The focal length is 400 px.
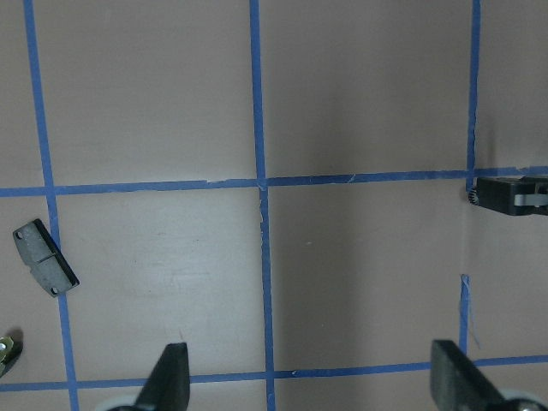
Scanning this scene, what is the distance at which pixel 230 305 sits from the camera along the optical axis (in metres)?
0.477

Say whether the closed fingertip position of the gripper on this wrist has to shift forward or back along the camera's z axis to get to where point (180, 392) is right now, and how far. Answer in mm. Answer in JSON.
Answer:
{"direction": "back", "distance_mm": 27}

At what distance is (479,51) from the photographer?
0.443 meters

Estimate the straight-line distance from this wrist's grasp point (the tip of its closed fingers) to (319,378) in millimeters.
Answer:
372

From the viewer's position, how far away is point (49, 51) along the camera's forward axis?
0.425 meters

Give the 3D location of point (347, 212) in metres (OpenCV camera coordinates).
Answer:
(0.083, 0.007, 0.465)

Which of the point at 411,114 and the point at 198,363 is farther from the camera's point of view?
the point at 198,363

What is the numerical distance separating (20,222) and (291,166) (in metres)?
0.316

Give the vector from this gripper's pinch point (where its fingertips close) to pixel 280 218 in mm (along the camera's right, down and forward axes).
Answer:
(-8, -44, 302)

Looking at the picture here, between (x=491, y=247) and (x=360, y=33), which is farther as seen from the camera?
(x=491, y=247)

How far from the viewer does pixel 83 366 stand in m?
0.482

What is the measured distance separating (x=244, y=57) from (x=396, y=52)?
0.550 ft

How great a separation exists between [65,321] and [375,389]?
38.8cm

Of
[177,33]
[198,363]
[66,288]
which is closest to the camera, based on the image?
[177,33]

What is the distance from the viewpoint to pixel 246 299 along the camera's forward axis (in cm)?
47.6

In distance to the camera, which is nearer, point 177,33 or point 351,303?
point 177,33

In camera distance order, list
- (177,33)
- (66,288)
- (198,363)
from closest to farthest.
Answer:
(177,33) → (66,288) → (198,363)

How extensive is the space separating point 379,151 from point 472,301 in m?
0.221

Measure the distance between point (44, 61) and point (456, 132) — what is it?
1.521ft

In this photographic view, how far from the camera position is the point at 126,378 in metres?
0.486

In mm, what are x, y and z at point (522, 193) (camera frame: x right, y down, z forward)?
(224, -13, 361)

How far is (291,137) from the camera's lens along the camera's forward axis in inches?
17.68

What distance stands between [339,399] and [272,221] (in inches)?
9.61

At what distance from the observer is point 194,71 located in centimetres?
43.4

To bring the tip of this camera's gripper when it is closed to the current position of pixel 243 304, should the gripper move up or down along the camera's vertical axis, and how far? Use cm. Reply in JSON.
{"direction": "down", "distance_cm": 5.9}

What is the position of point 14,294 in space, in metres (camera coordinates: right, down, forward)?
(-0.307, 0.102, 0.464)

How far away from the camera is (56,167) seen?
0.444 meters
